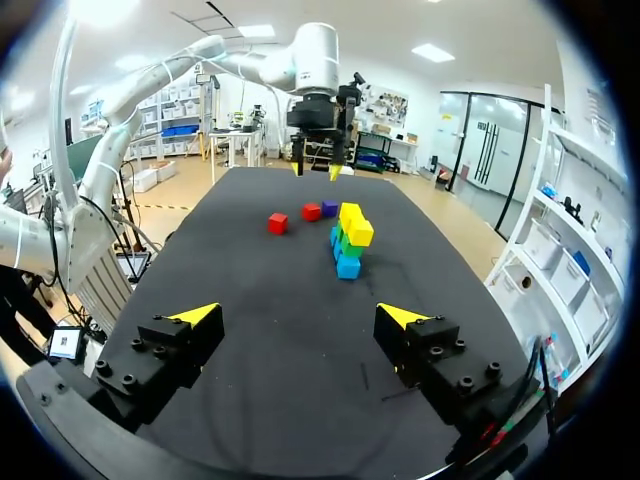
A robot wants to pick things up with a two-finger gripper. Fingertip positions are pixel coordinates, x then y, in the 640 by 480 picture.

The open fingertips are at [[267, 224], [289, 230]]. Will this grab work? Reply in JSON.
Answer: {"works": true}

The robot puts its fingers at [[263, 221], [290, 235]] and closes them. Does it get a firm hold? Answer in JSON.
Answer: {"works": true}

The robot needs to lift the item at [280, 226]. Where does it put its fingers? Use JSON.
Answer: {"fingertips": [[266, 221], [288, 234]]}

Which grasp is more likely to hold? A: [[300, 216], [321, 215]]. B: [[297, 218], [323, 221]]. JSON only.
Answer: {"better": "A", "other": "slips"}

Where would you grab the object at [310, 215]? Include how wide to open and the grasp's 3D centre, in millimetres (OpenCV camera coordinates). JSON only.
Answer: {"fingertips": [[298, 214], [323, 217]], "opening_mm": 60, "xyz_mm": [10, -42, 497]}

